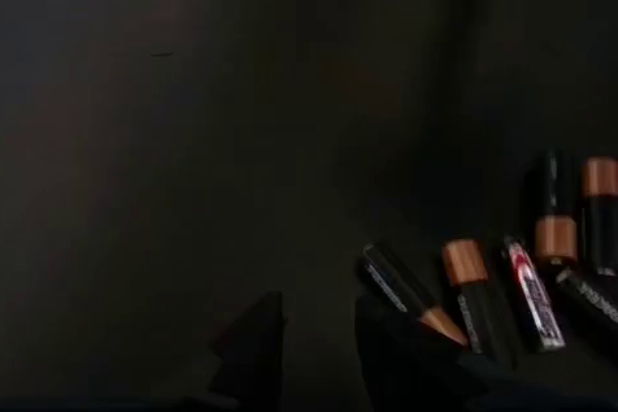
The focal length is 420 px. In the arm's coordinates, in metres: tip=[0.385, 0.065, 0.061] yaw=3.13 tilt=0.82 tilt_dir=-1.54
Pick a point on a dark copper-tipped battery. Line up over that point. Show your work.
Dark copper-tipped battery: pixel (600, 170)
Where the gripper would land: (312, 355)
Gap right in the picture ≈ 0.117 m
Gap up in the picture ≈ 0.066 m
Picture right, in the arm's axes = (cos(yaw), sin(yaw)) = (cos(3.13), sin(3.13)) = (-1.000, 0.012)
Picture up, in the arm's axes = (-sin(yaw), cos(yaw)) = (-0.012, -1.000)
Move = gap right × picture right + gap up × picture up = 0.117 × (-1.000, 0.012) + 0.066 × (-0.012, -1.000) = (-0.118, -0.065) m
Goal = tip + move = (0.385, 0.065) + (-0.118, -0.065) = (0.267, 0.000) m
Length of the move = √((-0.118)² + (-0.065)²) = 0.135 m
Already lined up (within 0.02 m)? 0.135 ≥ 0.02, so no
